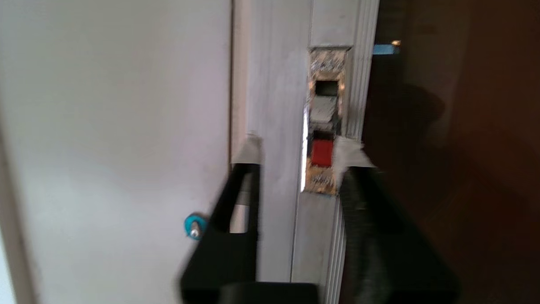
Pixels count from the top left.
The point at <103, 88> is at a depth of 0.472 m.
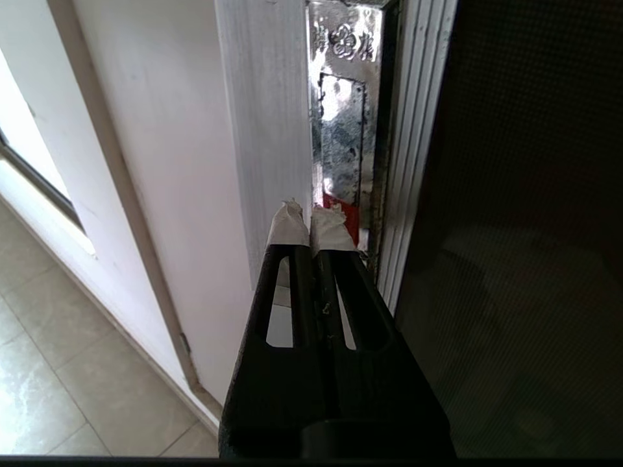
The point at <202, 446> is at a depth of 1.348 m.
